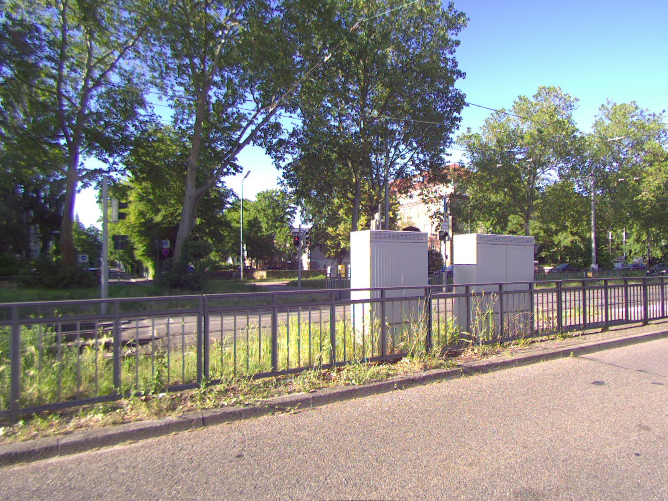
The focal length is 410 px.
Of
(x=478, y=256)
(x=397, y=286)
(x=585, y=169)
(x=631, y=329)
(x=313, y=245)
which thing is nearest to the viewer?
(x=397, y=286)

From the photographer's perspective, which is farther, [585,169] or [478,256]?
[585,169]

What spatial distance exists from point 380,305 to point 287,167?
20.5m

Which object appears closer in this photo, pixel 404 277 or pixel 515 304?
pixel 404 277

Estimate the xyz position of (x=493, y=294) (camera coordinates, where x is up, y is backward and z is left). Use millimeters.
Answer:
(-675, -6440, -2560)

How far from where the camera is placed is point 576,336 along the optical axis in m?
6.52

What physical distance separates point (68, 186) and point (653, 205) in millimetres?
57192

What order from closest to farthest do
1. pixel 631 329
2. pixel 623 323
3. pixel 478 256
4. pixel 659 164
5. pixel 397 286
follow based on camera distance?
1. pixel 397 286
2. pixel 478 256
3. pixel 631 329
4. pixel 623 323
5. pixel 659 164

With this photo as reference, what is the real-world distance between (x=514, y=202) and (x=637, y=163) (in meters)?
15.4

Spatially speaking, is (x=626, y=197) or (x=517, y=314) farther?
(x=626, y=197)

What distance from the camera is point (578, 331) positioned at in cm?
691

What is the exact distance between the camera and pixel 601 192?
42.5m

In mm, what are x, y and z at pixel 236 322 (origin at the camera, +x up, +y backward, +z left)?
(-1505, -9048, 2105)

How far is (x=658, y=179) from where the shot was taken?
144 feet

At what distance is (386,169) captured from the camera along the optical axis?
32468 millimetres

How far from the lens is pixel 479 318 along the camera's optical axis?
20.5 feet

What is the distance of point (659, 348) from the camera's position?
623 centimetres

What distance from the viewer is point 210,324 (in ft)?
29.0

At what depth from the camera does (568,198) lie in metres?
44.6

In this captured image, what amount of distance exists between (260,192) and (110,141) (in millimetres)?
48119

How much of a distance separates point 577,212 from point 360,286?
53.2 metres

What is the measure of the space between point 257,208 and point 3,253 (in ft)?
137

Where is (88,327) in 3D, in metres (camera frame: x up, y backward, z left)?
(-1.55, -8.99, 5.13)
